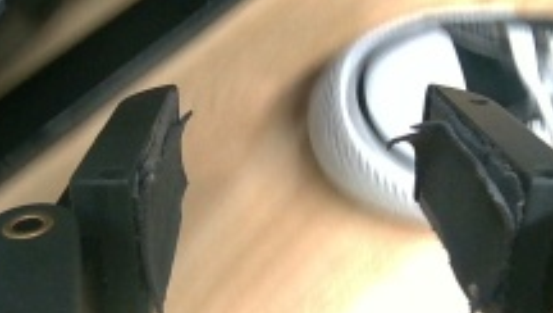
<question>What's the range from the camera to the surface at (462, 52) (cm)?</question>
<answer>about 20.9 centimetres</answer>
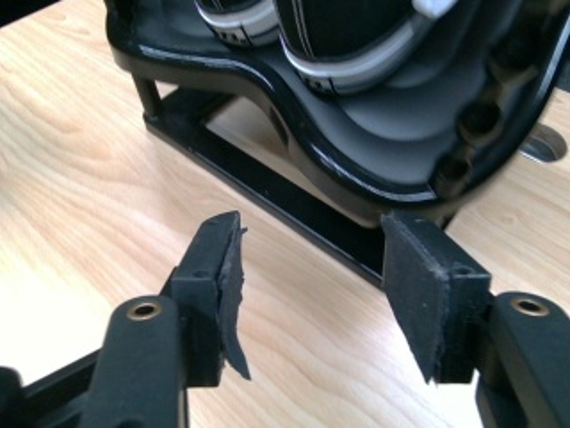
<question>What's the range from the camera to the surface at (189, 305) (cm)?</question>
<answer>about 7.2 centimetres</answer>
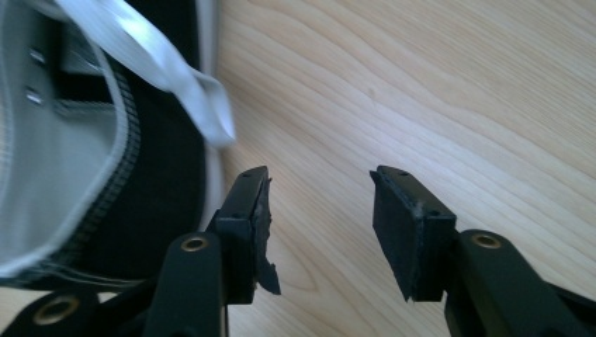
<question>What's the range from the camera to the surface at (328, 249) (cm)?</question>
<answer>about 15.2 centimetres</answer>
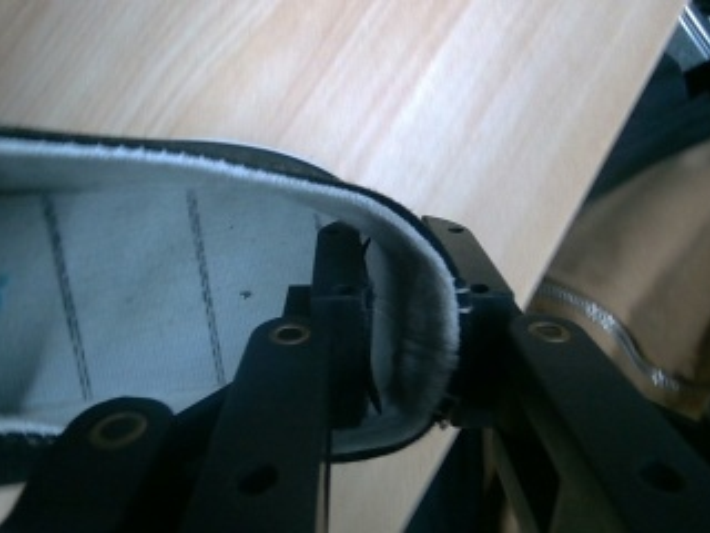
<question>What's the range from the camera to the surface at (298, 358) (cm)?</question>
<answer>about 7.1 centimetres</answer>
